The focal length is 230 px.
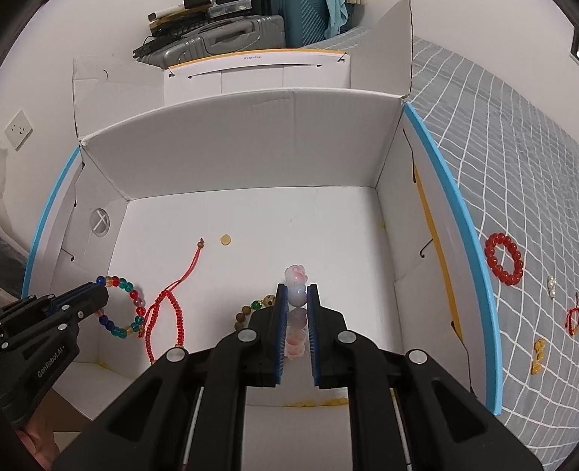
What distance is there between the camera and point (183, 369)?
0.189ft

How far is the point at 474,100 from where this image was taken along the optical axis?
0.43 meters

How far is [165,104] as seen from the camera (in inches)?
13.18

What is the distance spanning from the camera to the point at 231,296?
19.8cm

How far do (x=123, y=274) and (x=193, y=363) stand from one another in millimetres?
218

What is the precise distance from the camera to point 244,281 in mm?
205

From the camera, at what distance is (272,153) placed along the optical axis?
20.9 centimetres

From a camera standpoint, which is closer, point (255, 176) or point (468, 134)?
point (255, 176)

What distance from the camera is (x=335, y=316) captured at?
0.296ft

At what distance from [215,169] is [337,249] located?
0.487ft

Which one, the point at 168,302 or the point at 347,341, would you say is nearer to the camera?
the point at 347,341

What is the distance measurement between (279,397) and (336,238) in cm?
15.6

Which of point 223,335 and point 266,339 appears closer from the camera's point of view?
point 266,339

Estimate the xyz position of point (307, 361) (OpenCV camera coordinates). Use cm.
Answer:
(1.4, 10.3, 16.9)

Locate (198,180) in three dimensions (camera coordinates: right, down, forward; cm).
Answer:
(-10.2, -6.1, 24.0)

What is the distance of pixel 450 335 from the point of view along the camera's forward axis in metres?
0.10

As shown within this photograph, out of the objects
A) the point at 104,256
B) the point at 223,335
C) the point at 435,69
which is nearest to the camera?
the point at 223,335

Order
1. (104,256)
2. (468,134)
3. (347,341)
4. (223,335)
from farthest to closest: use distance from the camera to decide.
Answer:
(468,134), (104,256), (223,335), (347,341)

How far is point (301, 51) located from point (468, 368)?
1.488 ft

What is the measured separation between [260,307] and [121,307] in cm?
16.1

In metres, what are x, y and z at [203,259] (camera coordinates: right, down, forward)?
(-0.086, 0.024, 0.216)

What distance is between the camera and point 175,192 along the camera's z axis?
10.02 inches

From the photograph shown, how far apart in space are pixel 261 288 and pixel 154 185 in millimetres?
181
